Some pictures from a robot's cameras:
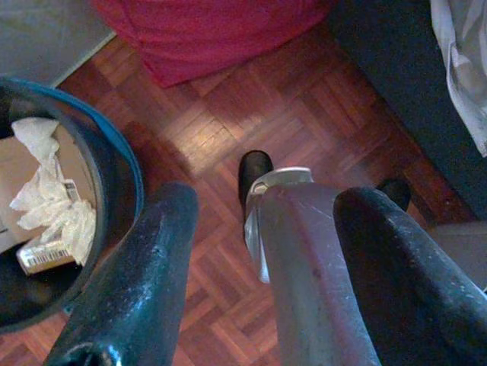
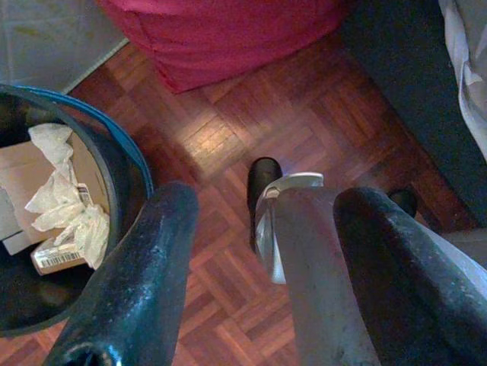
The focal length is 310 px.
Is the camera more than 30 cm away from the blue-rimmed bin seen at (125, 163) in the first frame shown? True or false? true
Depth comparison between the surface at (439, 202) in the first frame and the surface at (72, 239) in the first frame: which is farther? the surface at (439, 202) in the first frame
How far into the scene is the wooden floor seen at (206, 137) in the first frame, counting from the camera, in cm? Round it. approximately 62 cm
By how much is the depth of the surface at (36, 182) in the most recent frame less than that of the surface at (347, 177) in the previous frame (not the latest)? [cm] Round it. 13 cm
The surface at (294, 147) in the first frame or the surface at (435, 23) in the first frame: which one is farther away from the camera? the surface at (294, 147) in the first frame
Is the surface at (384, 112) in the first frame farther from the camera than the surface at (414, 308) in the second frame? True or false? true
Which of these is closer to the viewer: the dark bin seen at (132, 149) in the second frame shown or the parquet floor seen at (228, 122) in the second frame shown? the dark bin
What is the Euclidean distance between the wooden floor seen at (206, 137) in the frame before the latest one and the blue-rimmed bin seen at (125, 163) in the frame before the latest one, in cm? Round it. approximately 21 cm
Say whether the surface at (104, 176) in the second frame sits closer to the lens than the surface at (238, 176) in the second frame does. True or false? true
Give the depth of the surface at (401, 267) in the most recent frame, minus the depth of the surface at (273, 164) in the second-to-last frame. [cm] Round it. -55 cm
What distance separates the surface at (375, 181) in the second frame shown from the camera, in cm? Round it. approximately 61 cm
